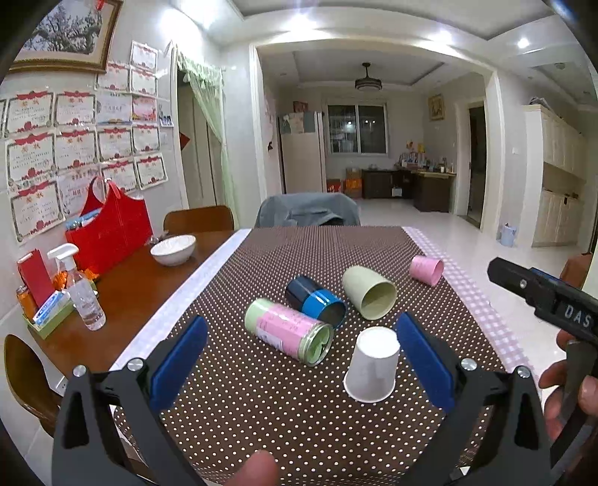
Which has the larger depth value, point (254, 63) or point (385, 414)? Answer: Point (254, 63).
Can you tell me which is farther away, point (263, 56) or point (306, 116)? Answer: Point (306, 116).
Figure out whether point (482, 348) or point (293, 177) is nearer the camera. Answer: Point (482, 348).
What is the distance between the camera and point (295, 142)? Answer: 12.2 feet.
